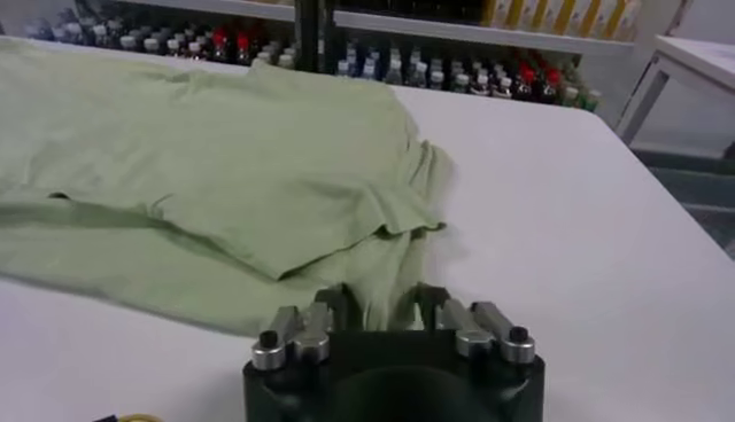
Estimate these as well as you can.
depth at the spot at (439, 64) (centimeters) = 125.6
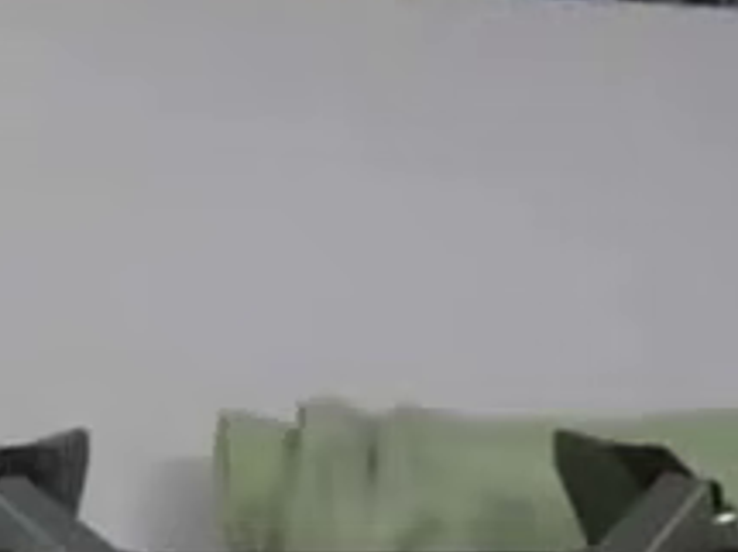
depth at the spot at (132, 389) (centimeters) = 32.3
